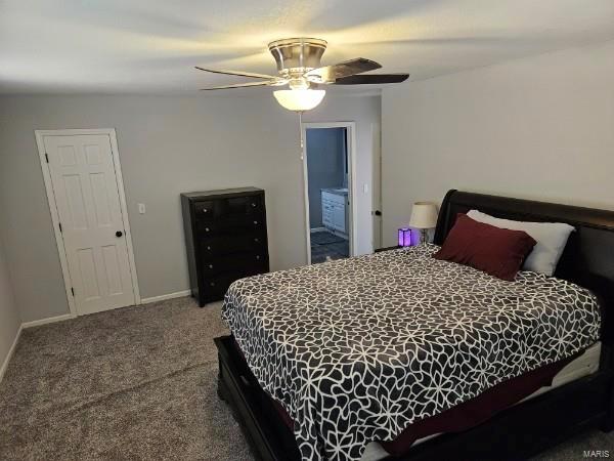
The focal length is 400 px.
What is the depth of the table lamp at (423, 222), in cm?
373.2
